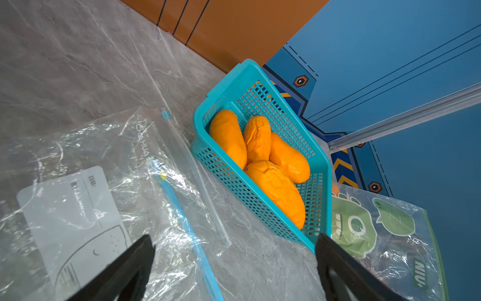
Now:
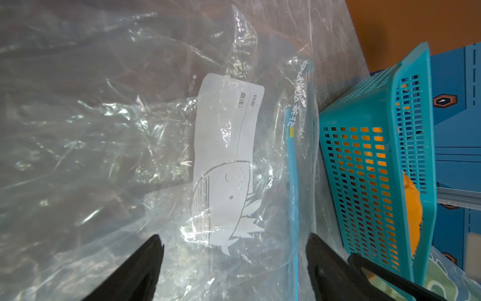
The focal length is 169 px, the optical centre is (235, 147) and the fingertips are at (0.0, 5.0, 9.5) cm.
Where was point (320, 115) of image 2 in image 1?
[191, 146]
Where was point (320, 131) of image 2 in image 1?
[197, 157]
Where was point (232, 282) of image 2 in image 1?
out of view
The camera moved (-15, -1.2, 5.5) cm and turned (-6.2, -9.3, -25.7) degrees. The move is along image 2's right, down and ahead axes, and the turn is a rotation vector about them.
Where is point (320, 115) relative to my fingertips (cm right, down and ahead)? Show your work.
In image 1: (191, 146)
Lens distortion: small
Without the rotation = (191, 146) rotated by (6.2, 9.3, 25.7) degrees = (227, 116)
Disparity in x = 227 − 320 = -93 px
Pixels from centre = 227 − 235 = -8 px
Depth = (focal length × move right − pixels from centre × move ahead) / disparity = (169 × (-15) − (-8) × 5.5) / (-93) = (-2535 − (-44)) / (-93) = -2491 / (-93) = 26.8 cm
Right of the camera ≈ 13.5 cm
Down from the camera ≈ -4.9 cm
Offset = (right, down, depth) − fingertips = (13.5, -4.9, 26.8) − (0.0, 5.0, 9.5) = (13.5, -9.9, 17.3) cm
Is that point where the fingertips would close? no
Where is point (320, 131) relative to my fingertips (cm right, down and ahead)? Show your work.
In image 1: (197, 157)
Lens distortion: small
Without the rotation = (197, 157) rotated by (6.2, 9.3, 25.7) degrees = (228, 128)
Disparity in x = 228 − 320 = -92 px
Pixels from centre = 228 − 235 = -7 px
Depth = (focal length × move right − pixels from centre × move ahead) / disparity = (169 × (-15) − (-7) × 5.5) / (-92) = (-2535 − (-38.5)) / (-92) = -2496.5 / (-92) = 27.1 cm
Right of the camera = (x − centre x) × depth / focal length = (320 − 235) × 27.1 / 169 = 13.6 cm
Down from the camera = (y − centre y) × depth / focal length = (131 − 147) × 27.1 / 169 = -2.6 cm
Offset = (right, down, depth) − fingertips = (13.6, -2.6, 27.1) − (0.0, 5.0, 9.5) = (13.6, -7.6, 17.6) cm
Is that point where the fingertips would close? no
